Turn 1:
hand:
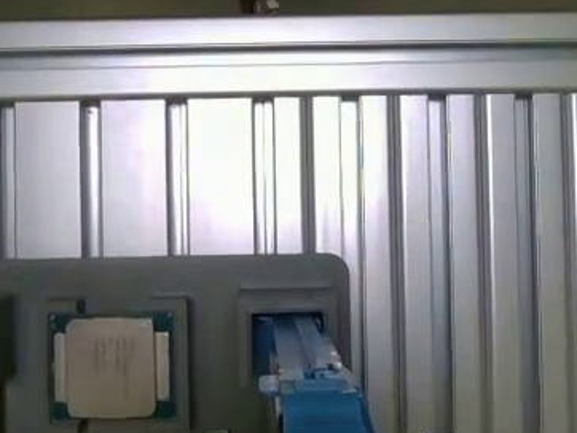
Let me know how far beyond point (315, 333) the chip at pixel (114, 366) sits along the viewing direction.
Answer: Approximately 5.0 centimetres
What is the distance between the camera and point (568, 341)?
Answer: Approximately 28.6 centimetres
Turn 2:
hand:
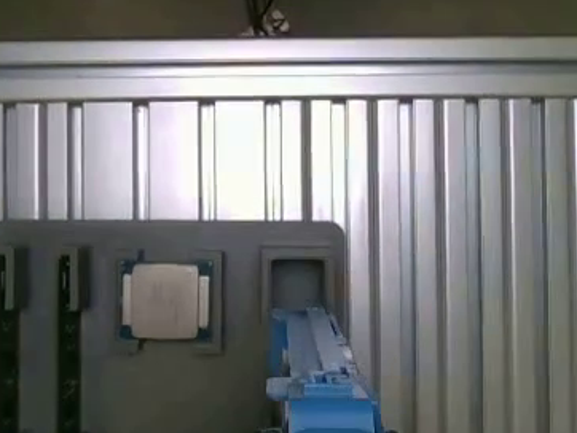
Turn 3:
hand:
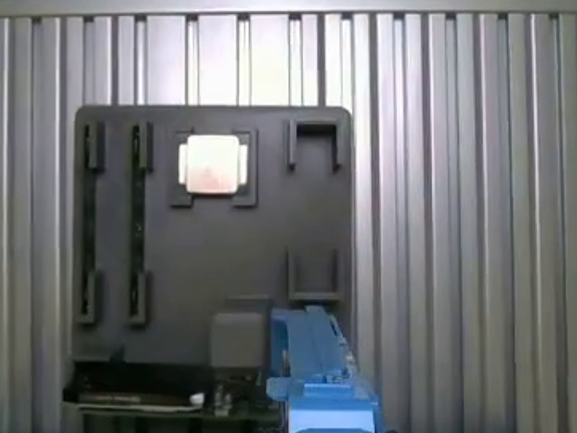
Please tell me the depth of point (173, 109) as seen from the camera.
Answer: Approximately 46.3 centimetres
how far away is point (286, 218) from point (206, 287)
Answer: Approximately 7.7 centimetres
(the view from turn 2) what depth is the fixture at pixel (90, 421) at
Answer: Approximately 36.0 centimetres
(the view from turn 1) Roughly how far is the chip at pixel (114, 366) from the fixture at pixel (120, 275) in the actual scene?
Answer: Approximately 3.9 centimetres
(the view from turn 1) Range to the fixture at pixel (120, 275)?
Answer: Approximately 27.3 centimetres
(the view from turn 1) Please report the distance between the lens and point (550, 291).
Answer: Approximately 28.6 centimetres
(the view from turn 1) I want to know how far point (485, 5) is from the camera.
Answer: Approximately 110.3 centimetres
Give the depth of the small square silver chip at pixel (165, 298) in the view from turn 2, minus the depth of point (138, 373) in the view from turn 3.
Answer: -6.8 centimetres
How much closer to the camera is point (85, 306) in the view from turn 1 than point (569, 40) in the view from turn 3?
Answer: 20.9 centimetres
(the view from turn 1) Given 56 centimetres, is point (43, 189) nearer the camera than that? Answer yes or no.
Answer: Yes
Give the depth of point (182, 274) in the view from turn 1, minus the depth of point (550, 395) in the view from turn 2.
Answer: -10.2 centimetres
